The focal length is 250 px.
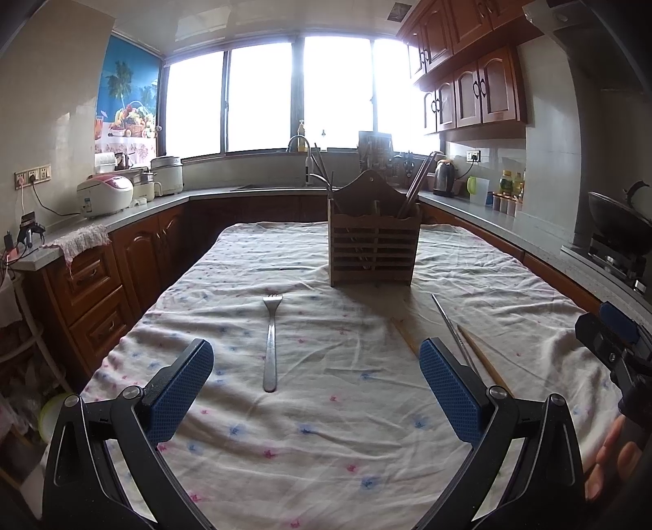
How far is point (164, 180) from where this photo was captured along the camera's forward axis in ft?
4.980

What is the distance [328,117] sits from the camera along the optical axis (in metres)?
1.876

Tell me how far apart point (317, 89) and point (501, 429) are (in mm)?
2363

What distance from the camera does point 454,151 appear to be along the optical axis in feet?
5.759

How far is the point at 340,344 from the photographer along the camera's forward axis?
0.274 m

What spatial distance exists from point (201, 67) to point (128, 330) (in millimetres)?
2343

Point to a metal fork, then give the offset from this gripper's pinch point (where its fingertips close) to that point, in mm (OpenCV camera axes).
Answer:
(271,340), offset (-49, 49, 149)

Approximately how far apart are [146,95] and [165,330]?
2416 mm

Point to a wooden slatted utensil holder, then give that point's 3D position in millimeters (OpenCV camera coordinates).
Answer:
(374, 244), at (95, -36, 385)

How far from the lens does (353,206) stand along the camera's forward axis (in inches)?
16.42

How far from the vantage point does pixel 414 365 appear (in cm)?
23.7

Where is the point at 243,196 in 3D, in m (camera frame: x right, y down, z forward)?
(-0.413, -0.419, 1.412)

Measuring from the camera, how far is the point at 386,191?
0.413 metres

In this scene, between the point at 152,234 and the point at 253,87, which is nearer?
the point at 152,234

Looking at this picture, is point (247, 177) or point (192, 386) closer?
point (192, 386)

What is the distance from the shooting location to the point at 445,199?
1.261 meters

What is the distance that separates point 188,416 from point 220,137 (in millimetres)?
2308

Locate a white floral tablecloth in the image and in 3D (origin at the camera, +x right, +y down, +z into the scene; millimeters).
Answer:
[327,439], at (10, 133, 162)

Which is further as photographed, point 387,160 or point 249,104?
point 249,104

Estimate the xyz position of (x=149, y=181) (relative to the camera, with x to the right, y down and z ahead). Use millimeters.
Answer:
(-1050, -552, 1291)
